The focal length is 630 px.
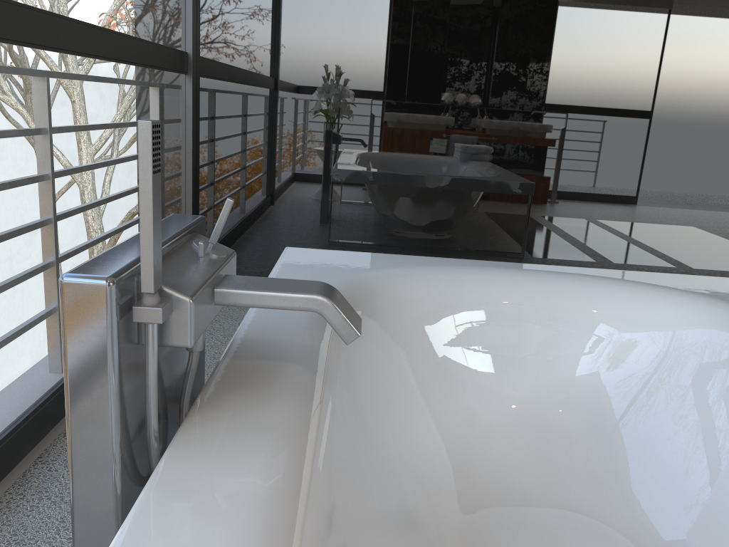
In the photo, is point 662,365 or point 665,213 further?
point 665,213

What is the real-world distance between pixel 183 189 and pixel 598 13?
13.1ft

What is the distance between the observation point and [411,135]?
9.47 ft

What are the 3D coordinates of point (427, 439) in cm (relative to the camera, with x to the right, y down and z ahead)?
(15, 41, 151)

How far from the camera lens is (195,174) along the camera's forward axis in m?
2.93

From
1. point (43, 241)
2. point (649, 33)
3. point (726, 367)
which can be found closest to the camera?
point (726, 367)

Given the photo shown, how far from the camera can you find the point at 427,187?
2.94m

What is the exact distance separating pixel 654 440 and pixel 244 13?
232 centimetres

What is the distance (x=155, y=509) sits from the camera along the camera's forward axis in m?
0.63

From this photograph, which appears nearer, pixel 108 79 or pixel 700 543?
pixel 700 543

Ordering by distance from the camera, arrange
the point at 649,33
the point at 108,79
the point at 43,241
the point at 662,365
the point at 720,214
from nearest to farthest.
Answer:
the point at 662,365 < the point at 649,33 < the point at 720,214 < the point at 43,241 < the point at 108,79

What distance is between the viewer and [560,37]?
9.11 ft

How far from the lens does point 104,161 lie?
15.0 feet

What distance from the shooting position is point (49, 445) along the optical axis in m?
1.64

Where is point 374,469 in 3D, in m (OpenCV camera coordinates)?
(0.02, 0.38, 1.19)

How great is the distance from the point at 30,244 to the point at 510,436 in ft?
6.59

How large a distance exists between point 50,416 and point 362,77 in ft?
6.16

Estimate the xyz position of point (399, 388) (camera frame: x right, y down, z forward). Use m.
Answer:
(0.08, 0.29, 1.51)

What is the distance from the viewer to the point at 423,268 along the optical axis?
169 cm

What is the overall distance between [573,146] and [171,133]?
3749 mm

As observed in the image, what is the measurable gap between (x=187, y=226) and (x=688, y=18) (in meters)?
2.66

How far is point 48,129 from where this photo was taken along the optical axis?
4031 mm

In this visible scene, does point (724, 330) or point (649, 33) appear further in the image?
point (649, 33)
